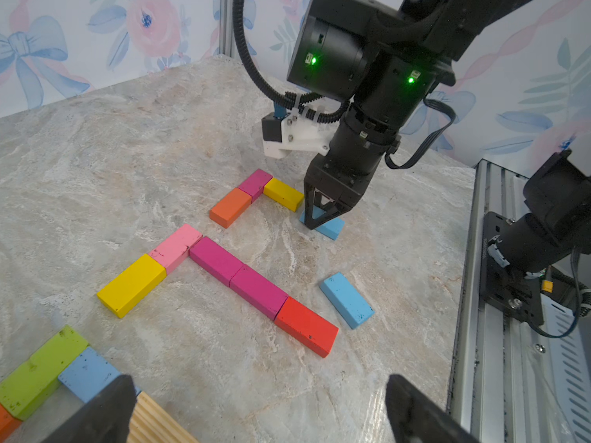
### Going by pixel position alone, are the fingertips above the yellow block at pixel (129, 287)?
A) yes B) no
B

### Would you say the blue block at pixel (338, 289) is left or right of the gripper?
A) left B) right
B

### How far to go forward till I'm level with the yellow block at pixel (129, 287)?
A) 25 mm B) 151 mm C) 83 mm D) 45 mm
B

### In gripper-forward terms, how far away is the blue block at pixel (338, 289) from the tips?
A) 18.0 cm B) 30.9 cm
A

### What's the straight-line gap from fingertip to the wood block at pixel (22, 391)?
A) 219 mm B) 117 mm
A

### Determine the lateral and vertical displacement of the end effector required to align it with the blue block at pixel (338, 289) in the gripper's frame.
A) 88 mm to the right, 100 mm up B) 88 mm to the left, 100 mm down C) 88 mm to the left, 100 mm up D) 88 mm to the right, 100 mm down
D

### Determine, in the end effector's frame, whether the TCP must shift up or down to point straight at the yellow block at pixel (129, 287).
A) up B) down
B

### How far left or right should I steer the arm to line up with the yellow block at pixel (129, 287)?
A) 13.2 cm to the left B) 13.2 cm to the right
A

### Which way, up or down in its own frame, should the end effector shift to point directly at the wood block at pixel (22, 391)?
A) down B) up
A

